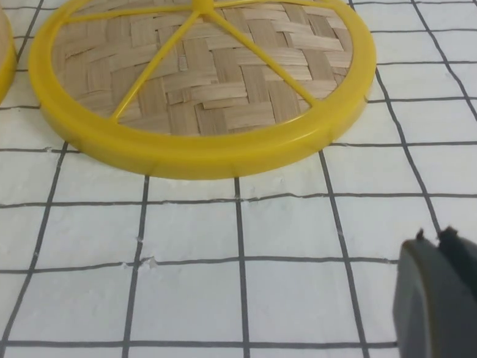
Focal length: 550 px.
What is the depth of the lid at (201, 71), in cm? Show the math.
Real span ≈ 21.6 cm
Endpoints: (29, 71), (375, 71)
Span in pixels = 375 − 29 = 346 px
Distance from the camera = focal length × real span ÷ span in pixels = 550 × 21.6 ÷ 346 = 34.3 cm
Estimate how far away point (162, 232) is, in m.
0.278
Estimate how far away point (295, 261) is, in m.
0.264
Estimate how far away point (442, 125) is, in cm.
33.0
